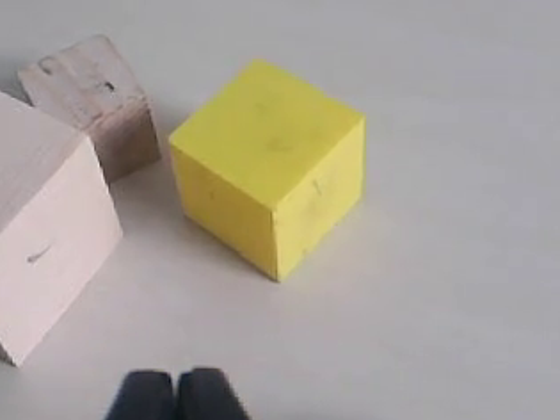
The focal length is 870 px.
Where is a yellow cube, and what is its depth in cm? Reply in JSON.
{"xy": [267, 159], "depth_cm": 35.9}
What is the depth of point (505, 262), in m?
0.382
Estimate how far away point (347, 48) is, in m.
0.469
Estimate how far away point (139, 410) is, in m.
0.102
